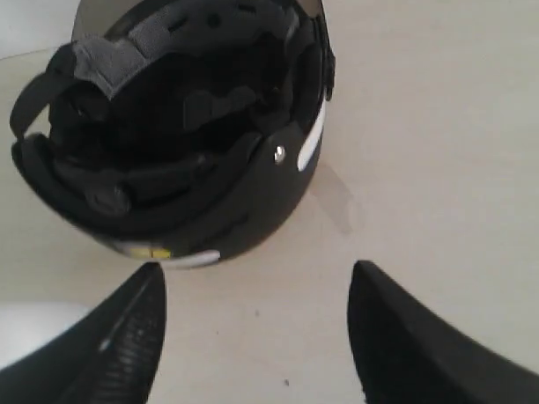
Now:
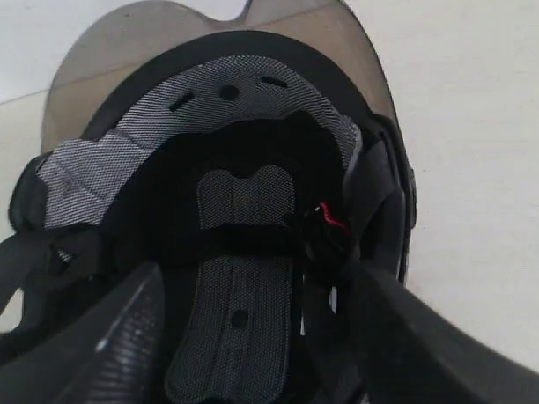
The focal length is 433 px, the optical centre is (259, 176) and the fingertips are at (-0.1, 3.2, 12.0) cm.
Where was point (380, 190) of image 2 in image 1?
[304, 42]
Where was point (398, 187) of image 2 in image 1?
[317, 43]
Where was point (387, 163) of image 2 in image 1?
[312, 31]
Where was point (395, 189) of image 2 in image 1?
[314, 43]
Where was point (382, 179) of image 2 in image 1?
[307, 37]
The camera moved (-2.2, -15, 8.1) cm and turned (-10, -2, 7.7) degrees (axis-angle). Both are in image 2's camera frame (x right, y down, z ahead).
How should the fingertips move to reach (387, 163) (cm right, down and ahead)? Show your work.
Same point in image 1: (312, 31)
Lens distortion: small
Corrected for the turn = (312, 31) rotated by (10, 2, -7.7) degrees = (305, -68)
Parallax in y = -68 - 163 = -231 px
Pixels from centre = -68 - 176 = -244 px
Depth = (focal length * move down - pixels from centre * move ahead) / parallax = (433 * (-15) - (-244) * 8.1) / (-231) = (-6495 - (-1976.4)) / (-231) = -4518.6 / (-231) = 19.6 cm
Right of the camera = (x - centre x) * depth / focal length = (387 - 259) * 19.6 / 433 = 5.8 cm
Down from the camera = (y - centre y) * depth / focal length = (163 - 176) * 19.6 / 433 = -0.6 cm
From the fingertips = (right, down, depth) - fingertips = (5.8, -0.6, 19.6) - (-0.1, 3.2, 12.0) = (5.9, -3.8, 7.6) cm
Would closing now pinch that exact spot? no
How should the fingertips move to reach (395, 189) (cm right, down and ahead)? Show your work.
Same point in image 1: (314, 43)
Lens distortion: small
Corrected for the turn = (314, 43) rotated by (10, 2, -7.7) degrees = (309, -54)
Parallax in y = -54 - 189 = -243 px
Pixels from centre = -54 - 176 = -230 px
Depth = (focal length * move down - pixels from centre * move ahead) / parallax = (433 * (-15) - (-230) * 8.1) / (-243) = (-6495 - (-1863)) / (-243) = -4632 / (-243) = 19.1 cm
Right of the camera = (x - centre x) * depth / focal length = (395 - 259) * 19.1 / 433 = 6.0 cm
Down from the camera = (y - centre y) * depth / focal length = (189 - 176) * 19.1 / 433 = 0.6 cm
From the fingertips = (right, down, depth) - fingertips = (6.0, 0.6, 19.1) - (-0.1, 3.2, 12.0) = (6.1, -2.6, 7.1) cm
Would closing now pinch that exact spot? no
